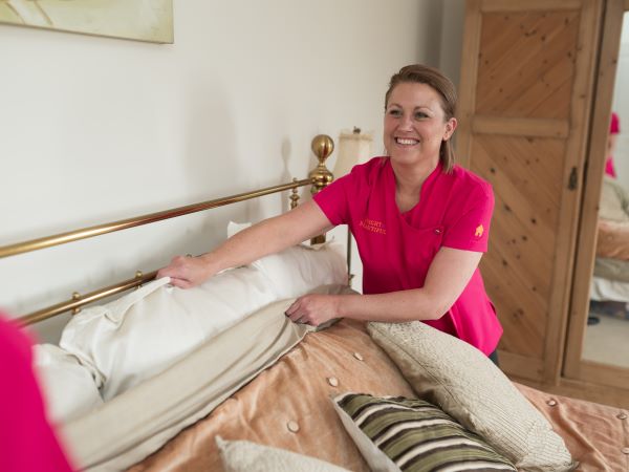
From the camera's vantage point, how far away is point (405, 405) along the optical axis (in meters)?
1.19

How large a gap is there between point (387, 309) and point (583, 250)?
1852mm

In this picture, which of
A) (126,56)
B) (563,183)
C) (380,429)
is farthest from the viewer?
(563,183)

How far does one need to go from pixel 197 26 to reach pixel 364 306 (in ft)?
2.89

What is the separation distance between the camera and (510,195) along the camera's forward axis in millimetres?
3023

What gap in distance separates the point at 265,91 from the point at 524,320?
6.44 ft

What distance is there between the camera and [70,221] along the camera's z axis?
51.0 inches

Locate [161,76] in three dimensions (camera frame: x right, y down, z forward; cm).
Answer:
(-39, -41, 150)

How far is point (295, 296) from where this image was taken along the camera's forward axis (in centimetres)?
161

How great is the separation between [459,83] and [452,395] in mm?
2301

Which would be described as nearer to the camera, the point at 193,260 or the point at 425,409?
the point at 425,409

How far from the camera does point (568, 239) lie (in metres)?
2.91

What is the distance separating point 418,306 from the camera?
149cm

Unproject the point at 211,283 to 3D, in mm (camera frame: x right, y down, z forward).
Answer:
(-254, 117, 1444)

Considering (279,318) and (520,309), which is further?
(520,309)

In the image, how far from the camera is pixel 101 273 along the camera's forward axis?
139 centimetres

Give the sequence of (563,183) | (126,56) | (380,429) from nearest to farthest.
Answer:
(380,429) < (126,56) < (563,183)

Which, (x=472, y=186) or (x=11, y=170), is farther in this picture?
(x=472, y=186)

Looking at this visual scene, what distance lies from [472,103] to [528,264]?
88 cm

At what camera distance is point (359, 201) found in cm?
169

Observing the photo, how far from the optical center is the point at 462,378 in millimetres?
1294

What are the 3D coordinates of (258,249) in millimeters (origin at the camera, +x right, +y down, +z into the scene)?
(-150, 35, 1573)

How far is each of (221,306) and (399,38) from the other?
209 cm
